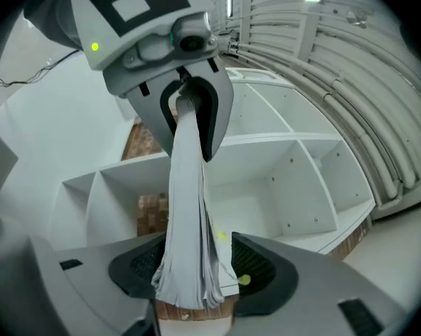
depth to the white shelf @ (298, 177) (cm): 28.5
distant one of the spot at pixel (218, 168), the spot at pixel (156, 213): spot at pixel (156, 213)
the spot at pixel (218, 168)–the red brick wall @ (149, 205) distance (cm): 36.4
